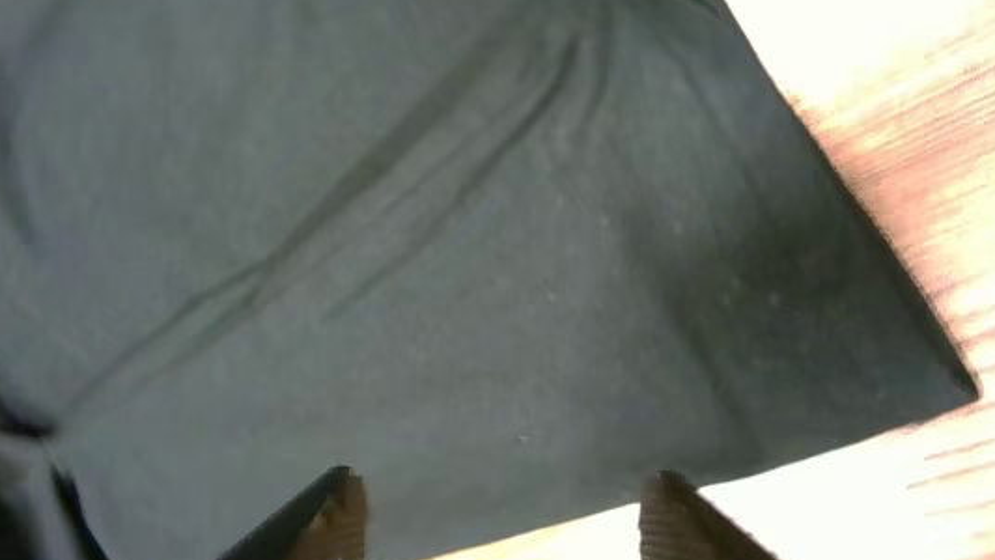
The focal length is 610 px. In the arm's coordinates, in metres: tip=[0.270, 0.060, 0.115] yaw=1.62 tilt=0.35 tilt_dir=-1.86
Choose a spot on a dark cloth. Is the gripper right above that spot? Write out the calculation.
Dark cloth: at (387, 210)
Going straight down, the gripper lands at: (623, 273)
Offset right in the picture ≈ -0.091 m
Offset up in the picture ≈ 0.016 m
Picture right, in the arm's axes = (cos(yaw), sin(yaw)) = (cos(1.62), sin(1.62)) = (-0.049, 0.999)
Picture up, in the arm's axes = (-sin(yaw), cos(yaw)) = (-0.999, -0.049)
Move = offset right · picture right + offset up · picture up = -0.091 · (-0.049, 0.999) + 0.016 · (-0.999, -0.049) = (-0.012, -0.092) m
Target = tip + move = (0.270, 0.060) + (-0.012, -0.092) = (0.258, -0.032) m
Length of the move = √((-0.012)² + (-0.092)²) = 0.093 m
Lined up (within 0.02 m)? 0.093 ≥ 0.02, so no
